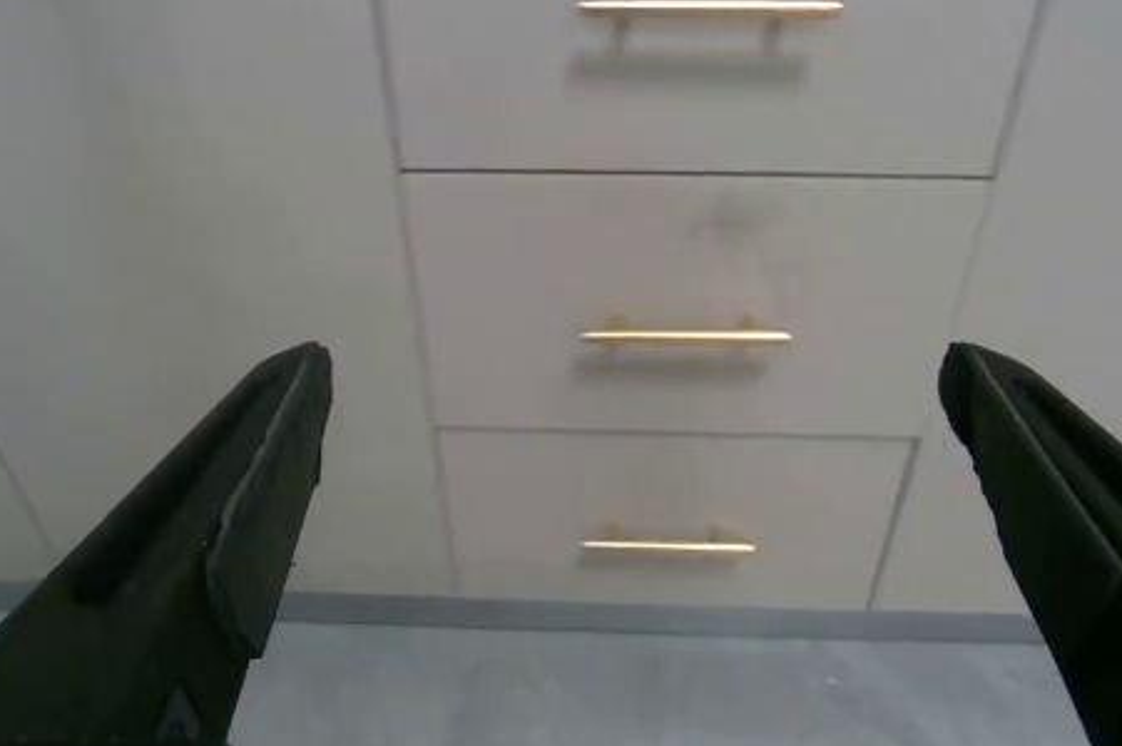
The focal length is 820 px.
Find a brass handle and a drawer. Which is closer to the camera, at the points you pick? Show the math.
Brass handle: pixel (620, 334), depth ≈ 59.8 cm
Drawer: pixel (864, 90), depth ≈ 49.6 cm
Compare the depths: 49.6 < 59.8
Answer: drawer
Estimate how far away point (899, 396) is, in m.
0.624
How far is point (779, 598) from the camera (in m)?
0.803
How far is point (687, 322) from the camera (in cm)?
59.8
